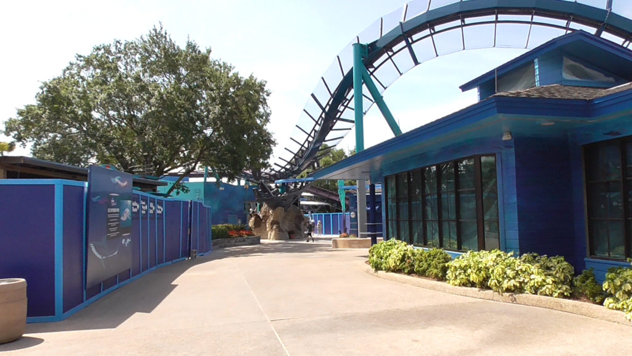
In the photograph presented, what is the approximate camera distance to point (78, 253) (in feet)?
29.4

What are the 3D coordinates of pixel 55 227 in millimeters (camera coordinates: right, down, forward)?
(-4382, 824, 8172)

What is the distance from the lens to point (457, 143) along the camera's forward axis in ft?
35.6

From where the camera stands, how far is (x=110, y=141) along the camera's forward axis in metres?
26.8

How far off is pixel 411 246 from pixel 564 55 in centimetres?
596

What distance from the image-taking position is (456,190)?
1116 cm

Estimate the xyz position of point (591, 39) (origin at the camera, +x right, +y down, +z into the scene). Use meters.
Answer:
(6.54, -3.27, 11.54)

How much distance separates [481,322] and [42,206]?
7.24 m

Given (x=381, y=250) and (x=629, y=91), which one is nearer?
(x=629, y=91)

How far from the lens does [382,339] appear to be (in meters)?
6.21

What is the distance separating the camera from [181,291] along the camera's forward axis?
11078mm

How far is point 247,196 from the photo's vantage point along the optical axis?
3875 cm

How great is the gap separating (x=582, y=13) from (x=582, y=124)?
13.8m

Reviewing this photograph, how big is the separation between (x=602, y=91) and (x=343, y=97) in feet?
59.9

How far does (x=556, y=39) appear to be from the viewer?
1138cm

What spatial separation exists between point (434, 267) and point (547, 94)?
4067mm

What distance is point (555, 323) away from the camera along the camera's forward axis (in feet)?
21.8

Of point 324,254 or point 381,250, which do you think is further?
point 324,254

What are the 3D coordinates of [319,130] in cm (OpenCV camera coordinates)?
(21, -291, 2959)

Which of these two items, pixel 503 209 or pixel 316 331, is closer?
pixel 316 331

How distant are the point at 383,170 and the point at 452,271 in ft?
22.5

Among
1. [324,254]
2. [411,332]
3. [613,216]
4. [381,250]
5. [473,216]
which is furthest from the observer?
[324,254]

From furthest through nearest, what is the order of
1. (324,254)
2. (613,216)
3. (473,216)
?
(324,254) > (473,216) > (613,216)
